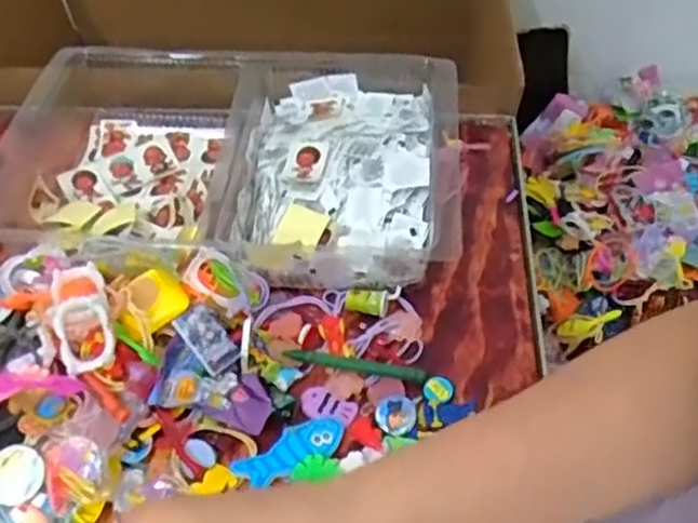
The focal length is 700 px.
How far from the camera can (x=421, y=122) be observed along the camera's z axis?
536mm

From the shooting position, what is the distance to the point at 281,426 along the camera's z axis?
0.410 metres

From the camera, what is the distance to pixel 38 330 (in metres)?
0.411

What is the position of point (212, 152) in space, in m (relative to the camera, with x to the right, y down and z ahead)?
(-0.111, -0.088, 0.565)

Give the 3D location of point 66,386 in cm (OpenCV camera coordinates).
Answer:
(-16.0, 7.1, 39.6)

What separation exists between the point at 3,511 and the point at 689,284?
2.007 ft

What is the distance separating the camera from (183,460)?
0.394 m

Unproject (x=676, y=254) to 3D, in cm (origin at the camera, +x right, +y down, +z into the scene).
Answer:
(32.0, -0.7, 68.2)

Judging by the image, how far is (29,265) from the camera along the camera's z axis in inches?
17.64

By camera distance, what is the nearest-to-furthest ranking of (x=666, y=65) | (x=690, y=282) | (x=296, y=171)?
1. (x=296, y=171)
2. (x=690, y=282)
3. (x=666, y=65)

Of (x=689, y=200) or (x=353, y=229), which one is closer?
(x=353, y=229)

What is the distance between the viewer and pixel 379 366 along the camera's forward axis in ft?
1.404

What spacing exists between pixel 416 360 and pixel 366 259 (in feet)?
0.232

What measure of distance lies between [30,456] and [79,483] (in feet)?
0.107

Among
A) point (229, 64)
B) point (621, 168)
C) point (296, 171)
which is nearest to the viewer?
point (296, 171)

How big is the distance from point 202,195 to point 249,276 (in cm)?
9.7

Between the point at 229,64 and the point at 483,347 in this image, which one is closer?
the point at 483,347

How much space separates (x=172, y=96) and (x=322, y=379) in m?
0.291

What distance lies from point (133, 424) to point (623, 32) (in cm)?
69.3

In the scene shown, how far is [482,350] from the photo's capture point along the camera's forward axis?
0.454 meters

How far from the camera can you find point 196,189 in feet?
1.698

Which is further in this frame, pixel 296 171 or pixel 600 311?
pixel 600 311

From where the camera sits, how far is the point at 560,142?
0.818 m
